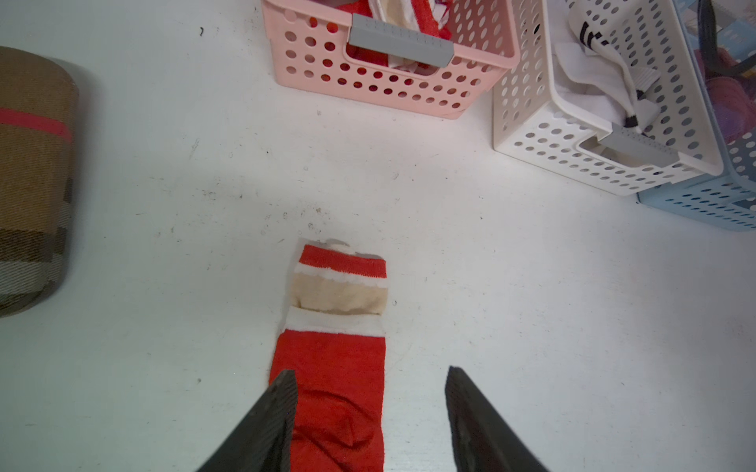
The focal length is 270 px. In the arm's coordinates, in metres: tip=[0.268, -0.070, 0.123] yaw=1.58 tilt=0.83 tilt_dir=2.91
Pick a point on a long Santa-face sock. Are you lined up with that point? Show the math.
Long Santa-face sock: pixel (332, 341)
Going straight down, the gripper lands at: (335, 354)
Offset right in the picture ≈ -0.003 m
Offset up in the picture ≈ 0.008 m
Picture right, in the arm's axes = (cos(yaw), sin(yaw)) = (cos(1.58), sin(1.58)) = (-0.009, 1.000)
Picture up, in the arm's axes = (-sin(yaw), cos(yaw)) = (-1.000, -0.009)
Move = offset right × picture right + offset up × picture up = -0.003 × (-0.009, 1.000) + 0.008 × (-1.000, -0.009) = (-0.008, -0.003) m
Target = tip + move = (0.268, -0.070) + (-0.008, -0.003) = (0.260, -0.073) m
Distance to move = √((-0.008)² + (-0.003)²) = 0.009 m
Lined up (within 0.02 m)? 0.009 < 0.02, so yes
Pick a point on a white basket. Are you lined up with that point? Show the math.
White basket: pixel (541, 128)
Going straight down, the gripper lands at: (335, 354)
Offset right in the picture ≈ 0.181 m
Offset up in the picture ≈ 0.184 m
Picture right, in the arm's axes = (cos(yaw), sin(yaw)) = (cos(1.58), sin(1.58)) = (-0.009, 1.000)
Picture up, in the arm's axes = (-sin(yaw), cos(yaw)) = (-1.000, -0.009)
Move = offset right × picture right + offset up × picture up = 0.181 × (-0.009, 1.000) + 0.184 × (-1.000, -0.009) = (-0.186, 0.179) m
Target = tip + move = (0.268, -0.070) + (-0.186, 0.179) = (0.082, 0.109) m
Distance to move = √((-0.186)² + 0.179²) = 0.258 m
Lined up (within 0.02 m)? 0.258 ≥ 0.02, so no
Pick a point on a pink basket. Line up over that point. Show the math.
Pink basket: pixel (305, 26)
Going straight down, the gripper lands at: (335, 354)
Offset right in the picture ≈ -0.039 m
Offset up in the picture ≈ 0.208 m
Picture right, in the arm's axes = (cos(yaw), sin(yaw)) = (cos(1.58), sin(1.58)) = (-0.009, 1.000)
Picture up, in the arm's axes = (-sin(yaw), cos(yaw)) = (-1.000, -0.009)
Move = offset right × picture right + offset up × picture up = -0.039 × (-0.009, 1.000) + 0.208 × (-1.000, -0.009) = (-0.208, -0.041) m
Target = tip + move = (0.268, -0.070) + (-0.208, -0.041) = (0.060, -0.111) m
Distance to move = √((-0.208)² + (-0.041)²) = 0.212 m
Lined up to begin with (within 0.02 m)? 0.212 ≥ 0.02, so no
